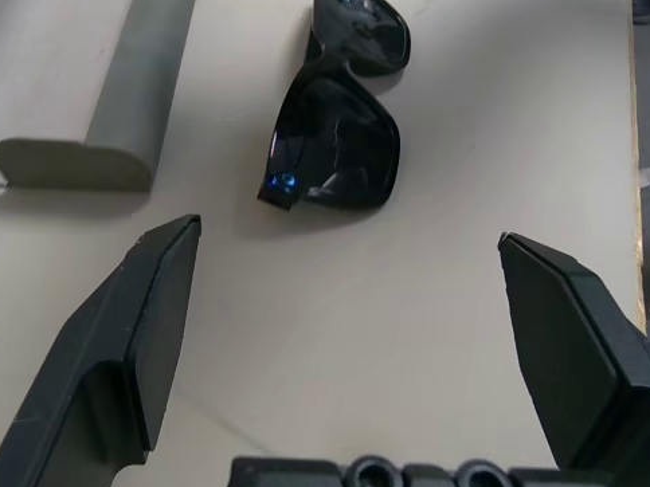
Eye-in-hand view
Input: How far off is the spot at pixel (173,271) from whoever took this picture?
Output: Around 4.1 inches.
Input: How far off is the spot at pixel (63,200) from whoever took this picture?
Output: Around 8.0 inches.
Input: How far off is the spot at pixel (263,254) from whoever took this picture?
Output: Around 7.8 inches.
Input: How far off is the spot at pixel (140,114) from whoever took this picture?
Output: Around 7.8 inches.
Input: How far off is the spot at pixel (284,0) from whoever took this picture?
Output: Around 10.9 inches.
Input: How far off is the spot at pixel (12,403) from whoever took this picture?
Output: Around 6.4 inches.
